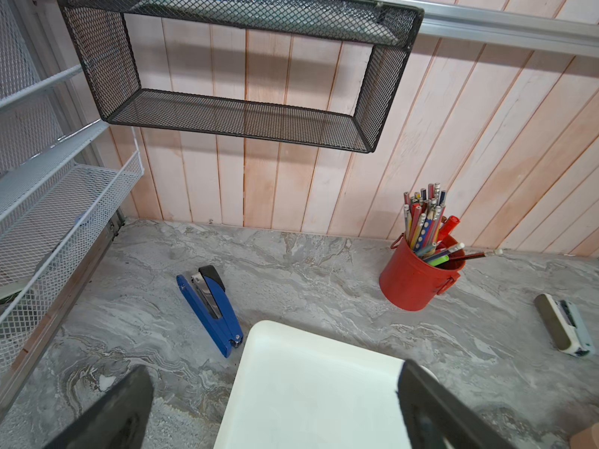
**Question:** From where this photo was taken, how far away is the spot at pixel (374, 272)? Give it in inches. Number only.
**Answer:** 20.3

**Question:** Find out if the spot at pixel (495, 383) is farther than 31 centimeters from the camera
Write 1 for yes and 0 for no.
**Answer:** 1

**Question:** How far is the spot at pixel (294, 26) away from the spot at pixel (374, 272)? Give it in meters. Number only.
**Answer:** 0.409

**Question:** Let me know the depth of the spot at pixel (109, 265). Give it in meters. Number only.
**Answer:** 0.427

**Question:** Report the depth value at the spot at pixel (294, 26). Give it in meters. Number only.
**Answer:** 0.243

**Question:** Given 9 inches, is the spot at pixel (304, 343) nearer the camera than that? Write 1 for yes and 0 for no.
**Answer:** 0

